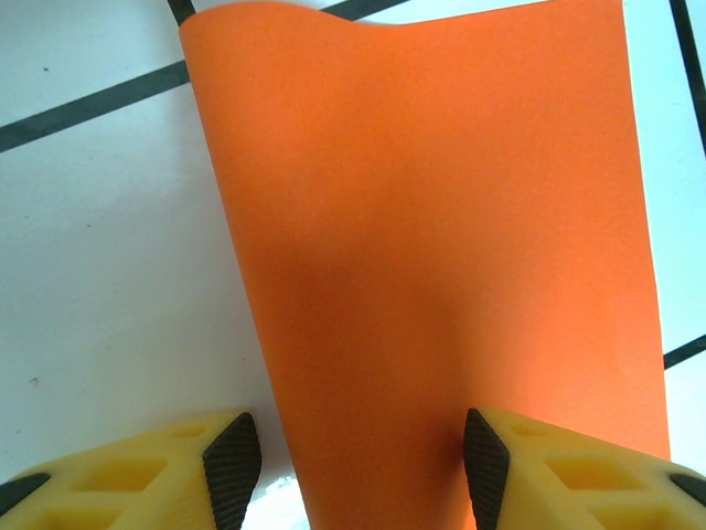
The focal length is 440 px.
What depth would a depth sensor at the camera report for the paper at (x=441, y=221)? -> 0.089 m.
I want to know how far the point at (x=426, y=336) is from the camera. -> 0.090 m.
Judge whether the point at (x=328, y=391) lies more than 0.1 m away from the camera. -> Nope.
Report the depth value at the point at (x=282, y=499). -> 0.095 m.
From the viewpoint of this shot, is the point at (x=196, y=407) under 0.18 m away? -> Yep.
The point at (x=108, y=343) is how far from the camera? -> 0.085 m.
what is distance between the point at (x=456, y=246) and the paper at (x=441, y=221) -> 0.006 m.
